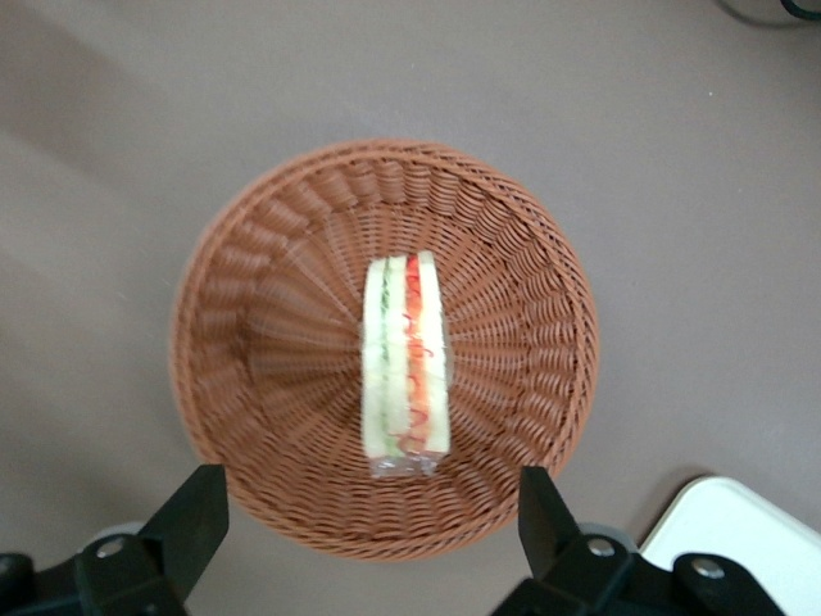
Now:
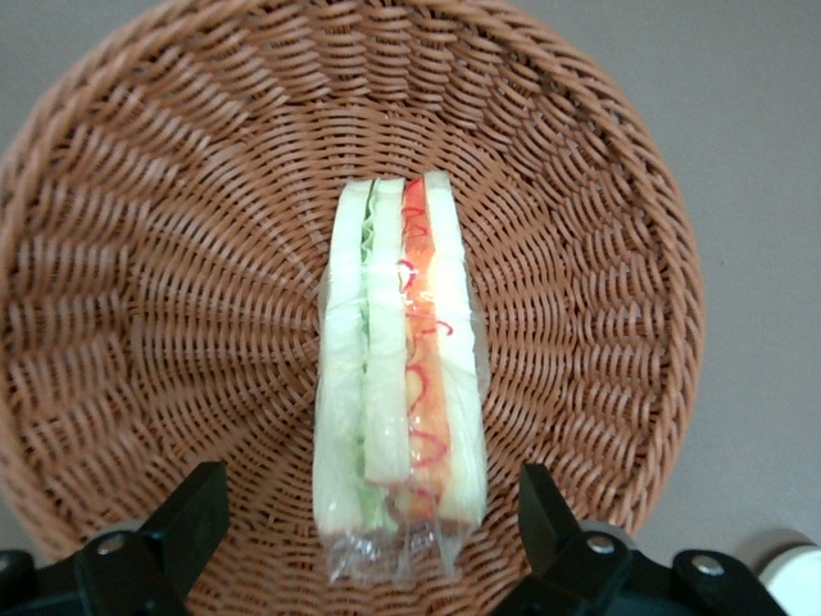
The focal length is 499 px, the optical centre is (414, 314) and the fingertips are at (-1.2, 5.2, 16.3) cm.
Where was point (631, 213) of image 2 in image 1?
[548, 268]
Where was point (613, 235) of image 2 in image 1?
[541, 280]
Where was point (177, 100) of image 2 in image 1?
[272, 224]
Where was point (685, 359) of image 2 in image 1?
[586, 358]
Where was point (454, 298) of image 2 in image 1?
[434, 335]
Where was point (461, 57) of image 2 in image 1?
[434, 181]
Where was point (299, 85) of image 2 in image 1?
[339, 203]
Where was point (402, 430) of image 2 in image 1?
[404, 409]
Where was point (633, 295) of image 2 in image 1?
[556, 317]
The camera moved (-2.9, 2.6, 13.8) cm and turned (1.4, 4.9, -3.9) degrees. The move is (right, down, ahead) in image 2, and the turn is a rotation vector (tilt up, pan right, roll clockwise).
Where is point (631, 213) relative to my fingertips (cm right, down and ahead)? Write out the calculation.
Match in image 1: (548, 268)
Lens distortion: small
Without the rotation = (548, 268) rotated by (-1.4, -4.9, 3.9) degrees = (505, 289)
Disparity in x = 505 - 631 = -126 px
Pixels from centre = 505 - 414 = 91 px
Depth = (focal length × move right - pixels from centre × move ahead) / disparity = (499 × (-2.9) - 91 × 13.8) / (-126) = (-1447.1 - 1255.8) / (-126) = -2702.9 / (-126) = 21.5 cm
Right of the camera = (x - centre x) × depth / focal length = (631 - 414) × 21.5 / 499 = 9.3 cm
Down from the camera = (y - centre y) × depth / focal length = (213 - 314) × 21.5 / 499 = -4.4 cm
From the fingertips = (right, down, depth) - fingertips = (9.3, -4.4, 21.5) - (-1.2, 5.2, 16.3) = (10.5, -9.6, 5.2) cm
Between the fingers? no
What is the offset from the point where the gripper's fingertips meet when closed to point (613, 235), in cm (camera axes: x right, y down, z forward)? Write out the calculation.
Match in image 1: (541, 280)
Lens distortion: small
Without the rotation = (541, 280) rotated by (-1.4, -4.9, 3.9) degrees = (498, 300)
Disparity in x = 498 - 613 = -115 px
Pixels from centre = 498 - 414 = 84 px
Depth = (focal length × move right - pixels from centre × move ahead) / disparity = (499 × (-2.9) - 84 × 13.8) / (-115) = (-1447.1 - 1159.2) / (-115) = -2606.3 / (-115) = 22.7 cm
Right of the camera = (x - centre x) × depth / focal length = (613 - 414) × 22.7 / 499 = 9.1 cm
Down from the camera = (y - centre y) × depth / focal length = (235 - 314) × 22.7 / 499 = -3.6 cm
From the fingertips = (right, down, depth) - fingertips = (9.1, -3.6, 22.7) - (-1.2, 5.2, 16.3) = (10.3, -8.8, 6.4) cm
Between the fingers? no
